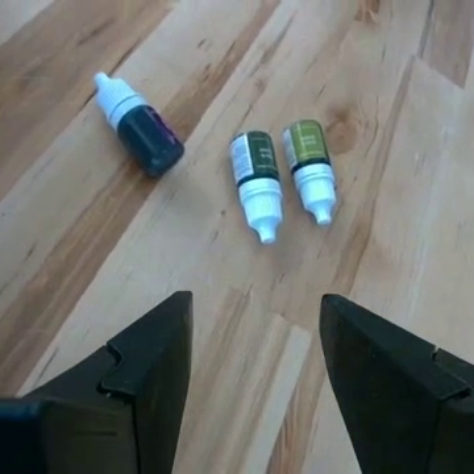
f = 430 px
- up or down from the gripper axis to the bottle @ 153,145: up
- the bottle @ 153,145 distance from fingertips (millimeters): 95
